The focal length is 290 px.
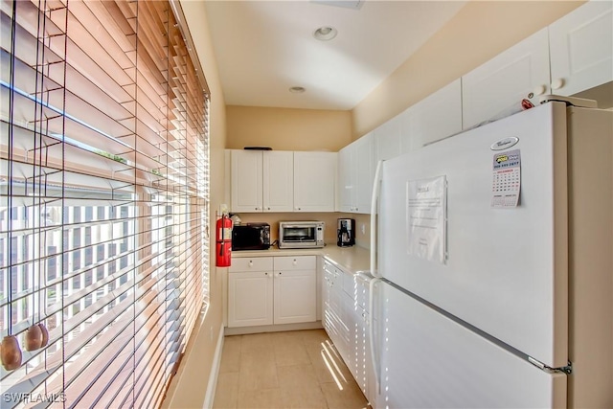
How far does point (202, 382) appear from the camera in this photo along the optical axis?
177cm

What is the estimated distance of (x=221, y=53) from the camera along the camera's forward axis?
2.50m

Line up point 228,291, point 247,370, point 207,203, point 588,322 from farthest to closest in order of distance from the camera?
point 228,291
point 247,370
point 207,203
point 588,322

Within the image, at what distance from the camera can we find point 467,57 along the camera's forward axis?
1.98 metres

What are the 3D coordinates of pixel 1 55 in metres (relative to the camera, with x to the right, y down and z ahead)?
(-0.37, -0.18, 0.35)

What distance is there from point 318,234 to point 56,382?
3082 millimetres

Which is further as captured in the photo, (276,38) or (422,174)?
(276,38)

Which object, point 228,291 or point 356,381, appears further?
point 228,291

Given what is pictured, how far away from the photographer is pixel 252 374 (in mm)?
2463

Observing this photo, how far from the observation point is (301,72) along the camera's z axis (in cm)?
285

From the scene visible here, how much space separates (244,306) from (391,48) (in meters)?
2.87

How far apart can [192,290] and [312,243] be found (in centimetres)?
206

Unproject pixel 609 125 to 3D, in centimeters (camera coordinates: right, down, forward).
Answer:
(76, -20, 73)

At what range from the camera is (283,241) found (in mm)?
3494

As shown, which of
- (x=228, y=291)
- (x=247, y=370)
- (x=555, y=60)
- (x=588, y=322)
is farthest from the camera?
(x=228, y=291)

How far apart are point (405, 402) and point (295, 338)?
1.97 meters

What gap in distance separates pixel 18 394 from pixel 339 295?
2.40 metres

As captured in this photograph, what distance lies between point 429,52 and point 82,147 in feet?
8.34

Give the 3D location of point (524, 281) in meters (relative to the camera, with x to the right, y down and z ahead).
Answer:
(0.56, 0.20, 0.76)

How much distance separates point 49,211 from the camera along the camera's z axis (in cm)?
46

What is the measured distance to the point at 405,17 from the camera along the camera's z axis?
205cm

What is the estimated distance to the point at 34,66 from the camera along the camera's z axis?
41 cm

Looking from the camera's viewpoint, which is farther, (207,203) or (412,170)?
(207,203)
